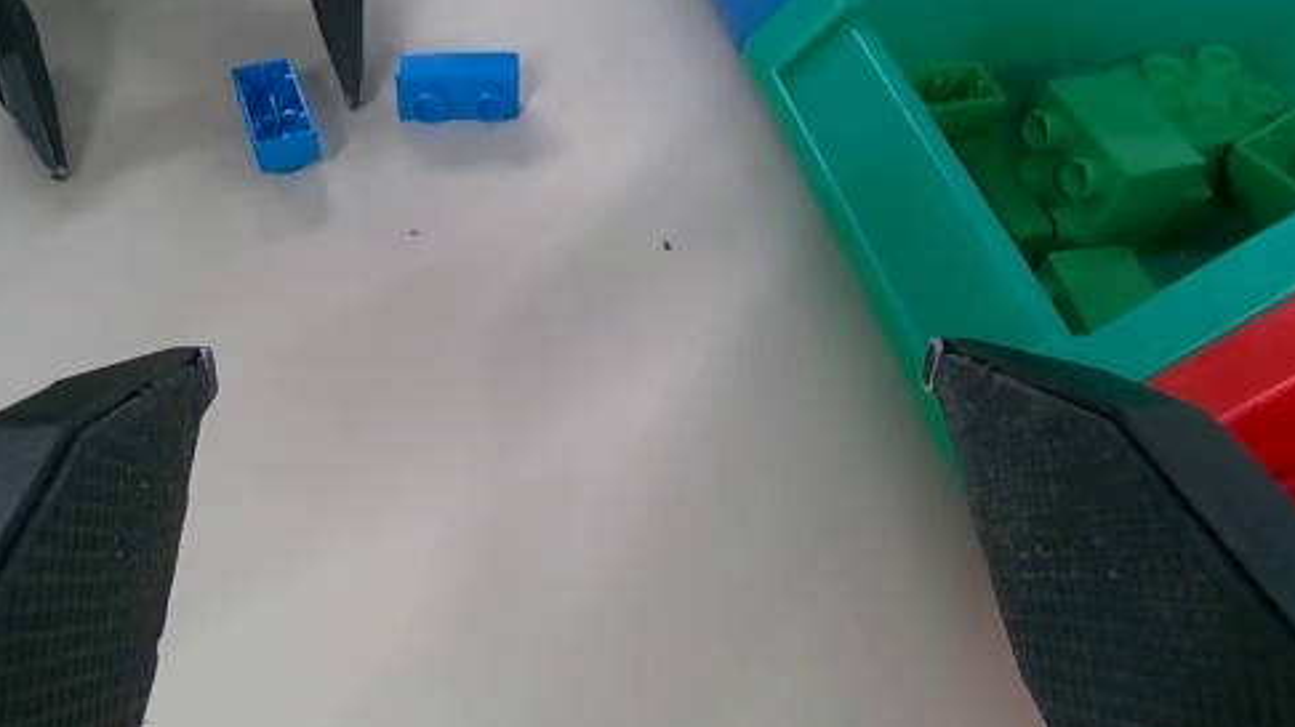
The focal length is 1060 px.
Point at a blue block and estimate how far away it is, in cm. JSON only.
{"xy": [270, 94], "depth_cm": 26.2}
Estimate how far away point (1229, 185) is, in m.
0.236
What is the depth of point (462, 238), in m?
0.249
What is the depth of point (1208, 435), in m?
0.073
